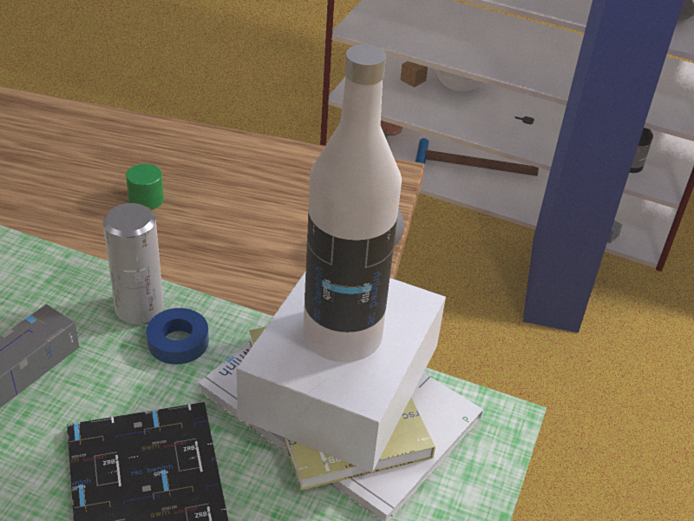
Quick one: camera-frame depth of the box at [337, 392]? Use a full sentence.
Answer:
From the viewpoint of this photo, the box at [337, 392] is 0.88 m away.
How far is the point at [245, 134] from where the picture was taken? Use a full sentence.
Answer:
The distance between the lens and the point at [245, 134] is 1.35 m.
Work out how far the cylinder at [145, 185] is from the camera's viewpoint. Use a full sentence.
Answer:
The camera sees the cylinder at [145, 185] at a depth of 1.19 m.
